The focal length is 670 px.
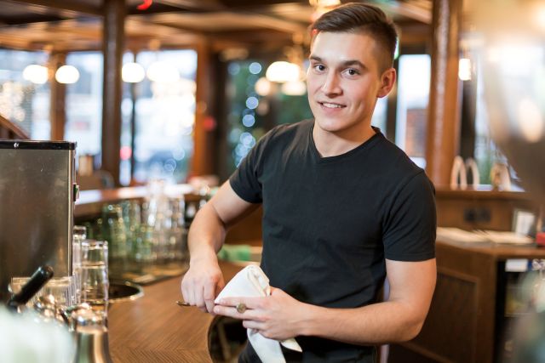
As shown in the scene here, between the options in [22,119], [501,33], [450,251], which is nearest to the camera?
[501,33]

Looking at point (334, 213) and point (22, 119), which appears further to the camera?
point (22, 119)

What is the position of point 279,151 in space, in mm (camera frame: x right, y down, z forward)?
(19, -78, 1755)

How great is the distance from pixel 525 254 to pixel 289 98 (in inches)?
317

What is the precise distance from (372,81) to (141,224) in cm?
205

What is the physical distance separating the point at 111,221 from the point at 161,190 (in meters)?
0.46

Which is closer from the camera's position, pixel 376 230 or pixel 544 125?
pixel 544 125

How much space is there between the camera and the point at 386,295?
11.3 ft

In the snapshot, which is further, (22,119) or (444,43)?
(22,119)

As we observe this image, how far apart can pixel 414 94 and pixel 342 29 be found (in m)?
8.75

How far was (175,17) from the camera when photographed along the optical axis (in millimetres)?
9547

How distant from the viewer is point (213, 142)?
1158cm

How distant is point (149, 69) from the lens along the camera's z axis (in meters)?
10.8

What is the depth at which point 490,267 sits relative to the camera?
3.58 m

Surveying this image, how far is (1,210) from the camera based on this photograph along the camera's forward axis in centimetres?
153

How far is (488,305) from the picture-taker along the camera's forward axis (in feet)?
11.8

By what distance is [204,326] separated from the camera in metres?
2.18

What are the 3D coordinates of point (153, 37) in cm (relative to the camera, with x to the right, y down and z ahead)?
(-199, -242, 1130)

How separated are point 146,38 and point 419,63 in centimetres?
457

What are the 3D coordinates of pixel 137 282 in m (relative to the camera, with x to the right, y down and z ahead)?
(-0.57, 0.43, 2.84)

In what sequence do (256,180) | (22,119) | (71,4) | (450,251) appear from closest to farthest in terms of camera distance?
1. (256,180)
2. (450,251)
3. (71,4)
4. (22,119)

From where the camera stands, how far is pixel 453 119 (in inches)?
225

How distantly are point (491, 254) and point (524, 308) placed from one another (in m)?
3.27
